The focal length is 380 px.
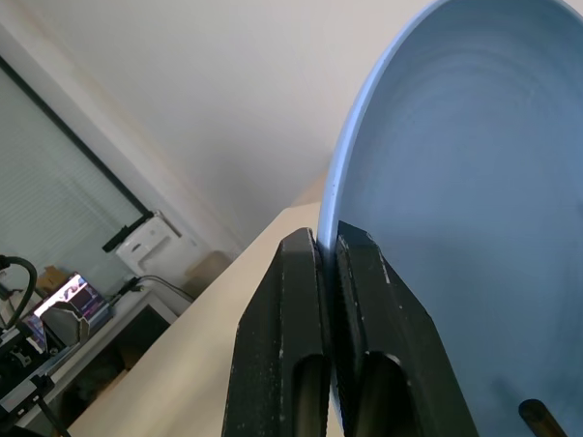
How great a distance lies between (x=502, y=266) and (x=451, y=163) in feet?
0.160

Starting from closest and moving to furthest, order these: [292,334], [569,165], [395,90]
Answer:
[292,334] < [395,90] < [569,165]

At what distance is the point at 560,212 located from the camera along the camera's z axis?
16.8cm

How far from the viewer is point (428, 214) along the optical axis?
13.2cm

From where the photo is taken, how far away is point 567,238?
0.557 feet

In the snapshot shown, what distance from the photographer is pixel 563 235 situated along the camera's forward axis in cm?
16.9

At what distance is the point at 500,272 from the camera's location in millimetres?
152

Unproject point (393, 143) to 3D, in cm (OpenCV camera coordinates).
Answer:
(3.3, -2.4, 12.3)

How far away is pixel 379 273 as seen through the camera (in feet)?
0.241

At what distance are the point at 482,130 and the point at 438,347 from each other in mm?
112

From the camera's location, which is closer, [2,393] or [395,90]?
[395,90]

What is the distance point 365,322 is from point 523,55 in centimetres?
13.8

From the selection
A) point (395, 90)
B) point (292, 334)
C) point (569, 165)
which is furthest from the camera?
point (569, 165)

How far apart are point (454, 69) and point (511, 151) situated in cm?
4.7

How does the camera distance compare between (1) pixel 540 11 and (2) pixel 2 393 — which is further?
(2) pixel 2 393

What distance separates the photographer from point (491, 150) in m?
0.150

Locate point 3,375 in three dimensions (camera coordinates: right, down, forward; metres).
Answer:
(-0.167, 0.091, 0.217)

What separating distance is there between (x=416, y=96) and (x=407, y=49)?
0.059 ft

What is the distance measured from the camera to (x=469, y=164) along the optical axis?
0.472ft

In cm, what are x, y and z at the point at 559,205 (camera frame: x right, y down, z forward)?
(11.8, -0.6, 16.8)

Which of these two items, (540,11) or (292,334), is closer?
(292,334)

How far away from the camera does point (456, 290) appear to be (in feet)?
0.449

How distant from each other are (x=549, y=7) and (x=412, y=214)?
9.1 cm
